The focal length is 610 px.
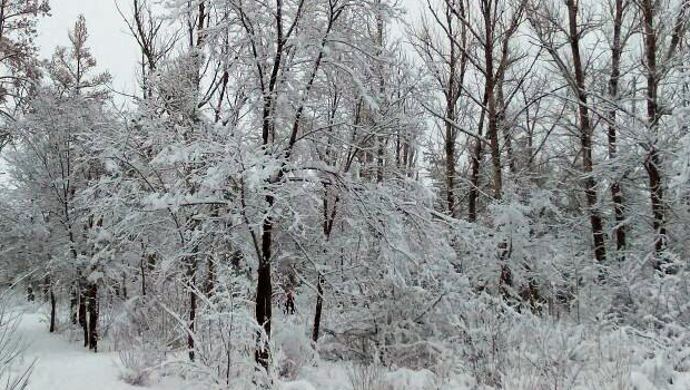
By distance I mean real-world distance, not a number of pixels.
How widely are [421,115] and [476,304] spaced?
308 cm

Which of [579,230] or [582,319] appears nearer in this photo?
[582,319]

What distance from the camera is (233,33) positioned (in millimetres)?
8230

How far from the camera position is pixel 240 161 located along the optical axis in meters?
7.02

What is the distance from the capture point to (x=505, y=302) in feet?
30.9

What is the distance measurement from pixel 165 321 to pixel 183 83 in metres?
3.98

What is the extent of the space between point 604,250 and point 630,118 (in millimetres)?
3297

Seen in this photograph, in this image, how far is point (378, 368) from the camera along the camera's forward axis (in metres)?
8.34

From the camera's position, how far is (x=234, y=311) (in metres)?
6.52

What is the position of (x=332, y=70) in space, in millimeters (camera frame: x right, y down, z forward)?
(-177, -1682, 8218)

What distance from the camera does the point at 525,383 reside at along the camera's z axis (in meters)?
6.80

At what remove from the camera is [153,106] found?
9343 mm

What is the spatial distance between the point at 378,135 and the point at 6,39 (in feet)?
50.3

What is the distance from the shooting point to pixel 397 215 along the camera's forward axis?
7974mm

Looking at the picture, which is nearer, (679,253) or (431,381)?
(431,381)

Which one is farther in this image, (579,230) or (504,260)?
(579,230)

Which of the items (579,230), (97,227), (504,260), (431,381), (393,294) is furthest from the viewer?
(579,230)

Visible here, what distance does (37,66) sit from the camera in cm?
1981

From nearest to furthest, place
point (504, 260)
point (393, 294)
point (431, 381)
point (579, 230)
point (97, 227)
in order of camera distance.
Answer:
point (431, 381), point (393, 294), point (504, 260), point (97, 227), point (579, 230)

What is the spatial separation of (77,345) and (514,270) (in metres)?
11.5

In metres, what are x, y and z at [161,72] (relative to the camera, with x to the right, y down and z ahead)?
(-3.05, -2.03, 10.03)

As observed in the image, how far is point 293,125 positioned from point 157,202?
85.5 inches

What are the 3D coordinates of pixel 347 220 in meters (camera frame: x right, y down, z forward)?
(0.03, 0.34, 8.37)
